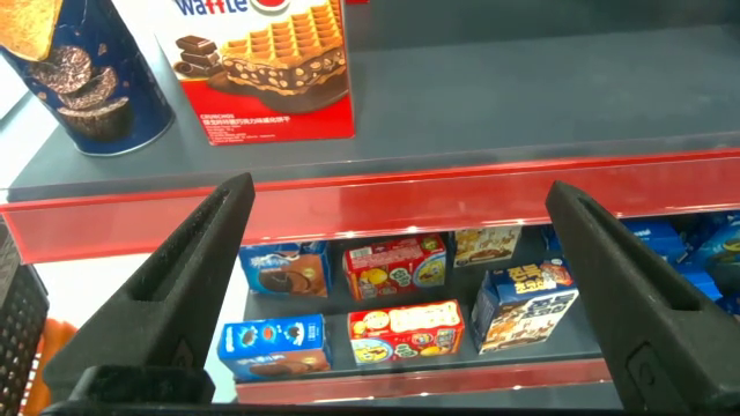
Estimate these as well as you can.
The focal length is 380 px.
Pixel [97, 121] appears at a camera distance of 221mm.
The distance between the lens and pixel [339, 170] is 227mm.
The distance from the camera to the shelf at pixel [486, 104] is 256mm.
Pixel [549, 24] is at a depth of 327mm.
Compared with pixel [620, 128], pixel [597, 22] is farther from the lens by 92mm.
